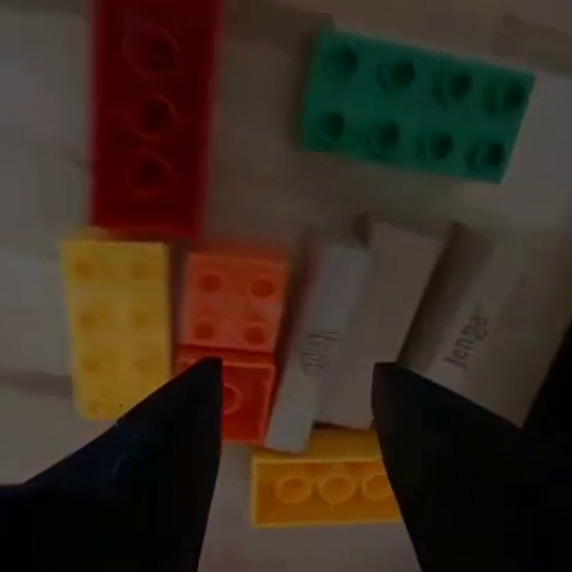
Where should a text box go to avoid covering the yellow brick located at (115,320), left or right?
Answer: right
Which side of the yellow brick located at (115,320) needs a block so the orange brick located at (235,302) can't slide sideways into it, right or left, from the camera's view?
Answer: right
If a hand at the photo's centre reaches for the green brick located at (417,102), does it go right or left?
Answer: right
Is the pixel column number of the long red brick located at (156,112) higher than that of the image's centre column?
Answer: no
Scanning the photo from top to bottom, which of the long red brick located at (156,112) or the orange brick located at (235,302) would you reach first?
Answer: the long red brick
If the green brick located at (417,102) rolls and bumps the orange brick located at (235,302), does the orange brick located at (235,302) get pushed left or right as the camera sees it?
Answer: left
